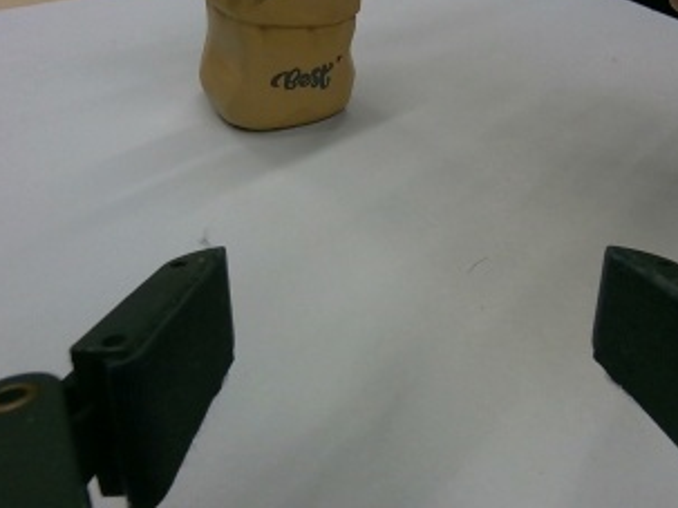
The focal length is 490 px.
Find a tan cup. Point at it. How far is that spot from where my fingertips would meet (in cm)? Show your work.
Where the fingertips would meet: pixel (420, 267), depth: about 11.2 cm
Tan cup: pixel (278, 72), depth: about 23.7 cm
Forward = object depth - fingertip depth = 23.7 - 11.2 = 12.5 cm
Right of the fingertips: about -5.7 cm
Down from the fingertips: about -8.8 cm
Straight-line distance = sqrt(forward^2 + right^2 + down^2) = sqrt(12.5^2 + (-5.7)^2 + (-8.8)^2) = 16.3 cm
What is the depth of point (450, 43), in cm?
38.0
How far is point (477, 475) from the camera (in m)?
0.15
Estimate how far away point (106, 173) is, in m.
0.23
